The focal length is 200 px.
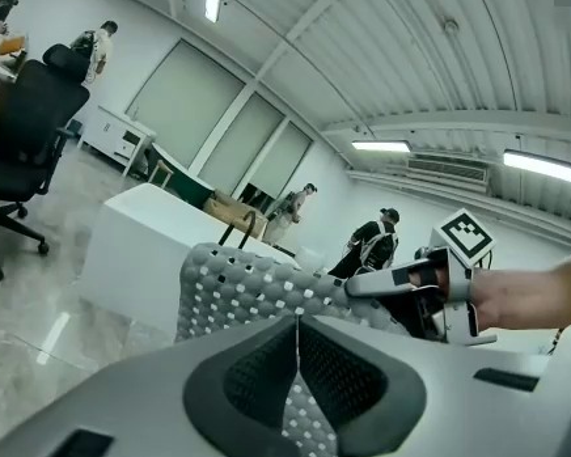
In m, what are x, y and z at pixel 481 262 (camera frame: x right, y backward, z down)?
(0.223, -0.166, 0.042)

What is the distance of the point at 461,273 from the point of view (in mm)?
165

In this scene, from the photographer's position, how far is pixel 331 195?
15.334 ft

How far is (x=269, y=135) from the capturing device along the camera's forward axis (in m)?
3.852

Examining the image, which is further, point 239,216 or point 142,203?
point 239,216

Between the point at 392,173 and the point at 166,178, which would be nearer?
the point at 166,178

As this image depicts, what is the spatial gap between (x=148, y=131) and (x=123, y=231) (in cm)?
292.7

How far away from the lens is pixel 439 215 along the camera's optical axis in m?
2.798

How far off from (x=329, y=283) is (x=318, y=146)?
443.8 centimetres

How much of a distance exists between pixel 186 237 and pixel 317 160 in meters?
3.868

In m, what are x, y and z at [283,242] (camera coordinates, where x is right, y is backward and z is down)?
(-0.048, -4.618, 0.338)

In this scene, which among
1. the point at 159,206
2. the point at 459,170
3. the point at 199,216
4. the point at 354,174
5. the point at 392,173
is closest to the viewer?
the point at 159,206

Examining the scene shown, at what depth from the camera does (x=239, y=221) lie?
2575 mm

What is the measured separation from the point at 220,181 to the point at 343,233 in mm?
2884

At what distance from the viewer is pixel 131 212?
0.813 m

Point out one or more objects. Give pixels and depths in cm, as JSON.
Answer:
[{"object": "bath mat", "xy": [232, 290], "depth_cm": 25.1}]

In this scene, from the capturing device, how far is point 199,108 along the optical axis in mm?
3172

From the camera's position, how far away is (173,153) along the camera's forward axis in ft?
10.759
